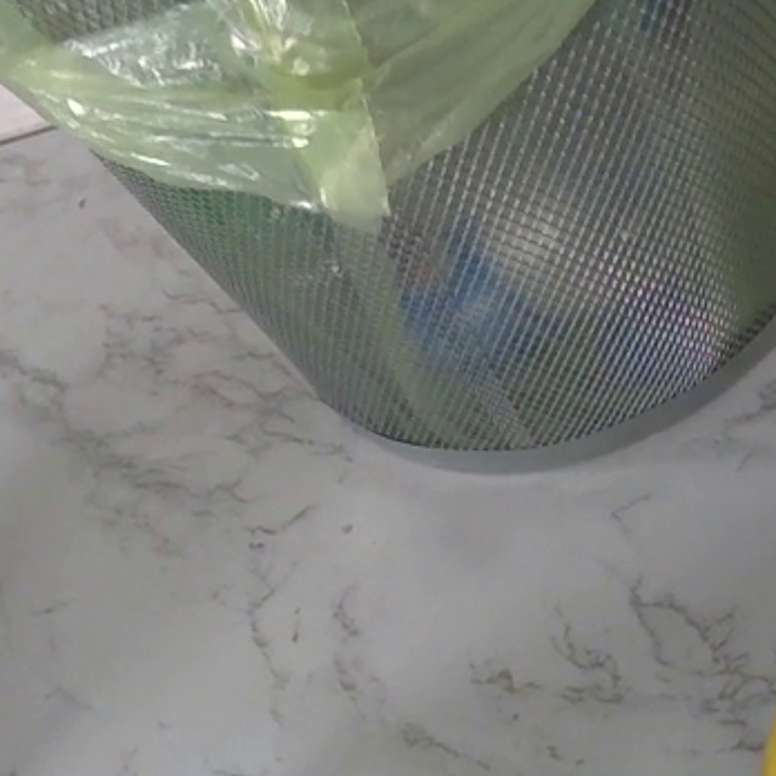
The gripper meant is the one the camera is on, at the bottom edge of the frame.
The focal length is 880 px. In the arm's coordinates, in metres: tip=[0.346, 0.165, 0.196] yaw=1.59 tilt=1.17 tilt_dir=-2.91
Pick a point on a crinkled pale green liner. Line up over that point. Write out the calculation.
Crinkled pale green liner: pixel (306, 85)
Where the gripper would land: below the picture
Offset right in the picture ≈ -0.002 m
Offset up in the picture ≈ 0.117 m
Picture right, in the arm's axes = (cos(yaw), sin(yaw)) = (cos(1.59), sin(1.59)) = (-0.019, 1.000)
Picture up, in the arm's axes = (-sin(yaw), cos(yaw)) = (-1.000, -0.019)
Move = offset right · picture right + offset up · picture up = -0.002 · (-0.019, 1.000) + 0.117 · (-1.000, -0.019) = (-0.117, -0.004) m
New position = tip + move = (0.346, 0.165) + (-0.117, -0.004) = (0.229, 0.161) m
Length of the move = √((-0.117)² + (-0.004)²) = 0.117 m
Lined up already (within 0.02 m)? 0.117 ≥ 0.02, so no
